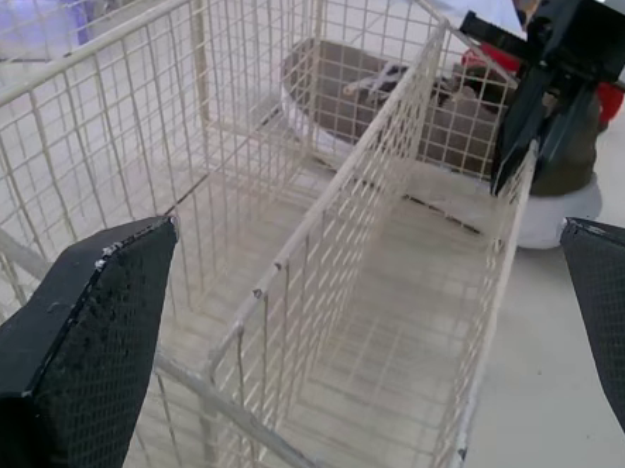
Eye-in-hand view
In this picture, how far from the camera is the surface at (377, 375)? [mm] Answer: 303 millimetres
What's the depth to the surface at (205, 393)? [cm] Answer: 12.1 centimetres
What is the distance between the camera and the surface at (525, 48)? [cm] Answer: 26.3 centimetres
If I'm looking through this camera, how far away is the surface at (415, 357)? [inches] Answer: 12.3 inches
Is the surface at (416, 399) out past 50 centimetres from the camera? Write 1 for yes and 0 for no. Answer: 0
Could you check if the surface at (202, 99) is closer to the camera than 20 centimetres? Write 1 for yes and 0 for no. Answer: 0
